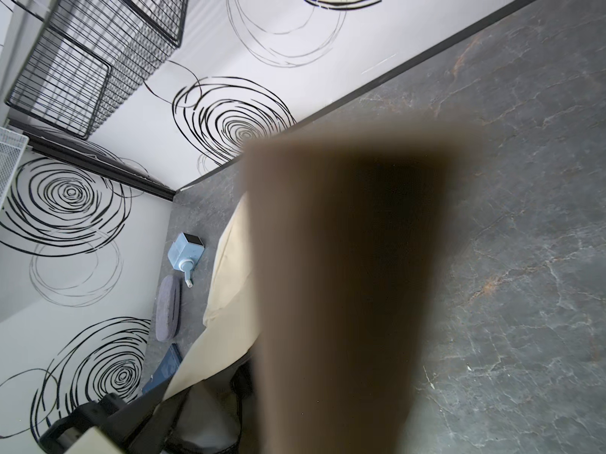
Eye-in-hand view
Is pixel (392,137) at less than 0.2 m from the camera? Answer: No
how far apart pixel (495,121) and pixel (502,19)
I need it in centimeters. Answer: 16.5 cm
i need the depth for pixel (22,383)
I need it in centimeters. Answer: 61.7 cm
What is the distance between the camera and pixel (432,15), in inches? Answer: 15.9 in
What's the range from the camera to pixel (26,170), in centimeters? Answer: 69.1 cm
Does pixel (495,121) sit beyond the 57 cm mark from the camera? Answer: No
